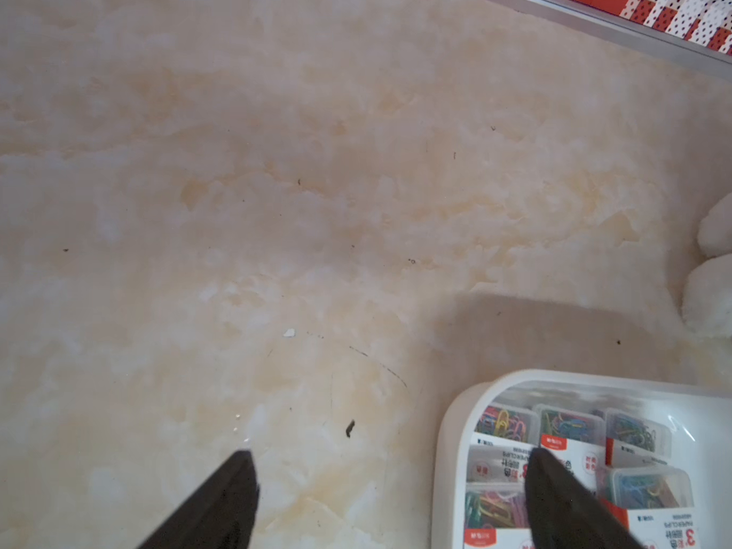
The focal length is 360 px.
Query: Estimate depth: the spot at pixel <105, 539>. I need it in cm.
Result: 20.7 cm
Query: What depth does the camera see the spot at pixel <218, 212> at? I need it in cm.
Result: 25.1 cm
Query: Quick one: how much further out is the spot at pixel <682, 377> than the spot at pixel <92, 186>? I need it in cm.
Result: 4.8 cm
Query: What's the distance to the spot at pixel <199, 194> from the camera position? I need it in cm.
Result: 25.1 cm
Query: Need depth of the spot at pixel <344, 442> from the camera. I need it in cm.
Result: 23.5 cm
